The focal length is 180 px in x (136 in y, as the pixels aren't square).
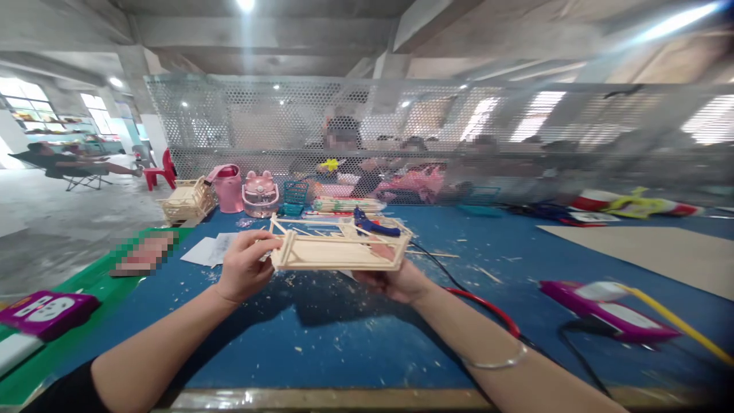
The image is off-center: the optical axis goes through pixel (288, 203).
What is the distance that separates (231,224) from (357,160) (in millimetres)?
786

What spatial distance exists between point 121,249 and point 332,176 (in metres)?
0.902

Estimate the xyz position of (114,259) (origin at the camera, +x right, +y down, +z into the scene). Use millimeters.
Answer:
(-357, 153, 375)

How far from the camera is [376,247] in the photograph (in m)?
0.243

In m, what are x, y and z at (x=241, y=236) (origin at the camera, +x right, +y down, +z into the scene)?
(-0.059, 0.056, 0.232)

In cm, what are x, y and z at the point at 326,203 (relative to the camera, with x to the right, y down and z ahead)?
(13.2, -0.2, 61.8)

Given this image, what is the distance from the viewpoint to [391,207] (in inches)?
27.18

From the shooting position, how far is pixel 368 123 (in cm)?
385.5

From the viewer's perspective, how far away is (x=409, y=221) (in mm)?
583

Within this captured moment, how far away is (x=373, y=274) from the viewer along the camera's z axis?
0.267 metres

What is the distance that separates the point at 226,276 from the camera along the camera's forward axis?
0.224 meters

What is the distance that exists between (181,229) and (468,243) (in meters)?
0.770

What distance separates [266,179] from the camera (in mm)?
567

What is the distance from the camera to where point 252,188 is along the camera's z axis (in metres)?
0.552

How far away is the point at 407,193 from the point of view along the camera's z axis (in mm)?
696

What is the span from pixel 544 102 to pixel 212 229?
7602 mm

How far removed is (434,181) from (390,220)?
1.259ft
